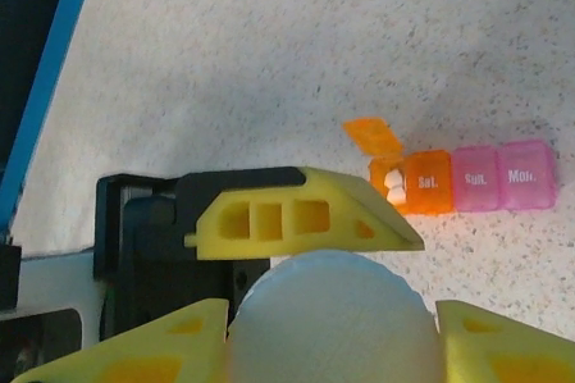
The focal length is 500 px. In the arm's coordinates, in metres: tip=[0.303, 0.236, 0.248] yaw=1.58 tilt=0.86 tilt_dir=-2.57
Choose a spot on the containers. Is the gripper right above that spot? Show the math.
Containers: pixel (466, 179)
Spot straight below the gripper: (334, 328)
Error right in the picture ≈ -0.037 m, ignoring height (the point only appears right of the landing spot because of the viewpoint)
Error up in the picture ≈ 0.060 m
Picture right, in the arm's axes = (cos(yaw), sin(yaw)) = (cos(1.58), sin(1.58)) = (-0.009, 1.000)
Picture up, in the arm's axes = (-sin(yaw), cos(yaw)) = (-1.000, -0.009)
Move = error right * picture right + error up * picture up = -0.037 * (-0.009, 1.000) + 0.060 * (-1.000, -0.009) = (-0.060, -0.038) m
Goal = tip + move = (0.303, 0.236) + (-0.060, -0.038) = (0.243, 0.198) m
Length of the move = sqrt((-0.060)^2 + (-0.038)^2) = 0.071 m
Lined up (within 0.02 m)? 0.071 >= 0.02, so no
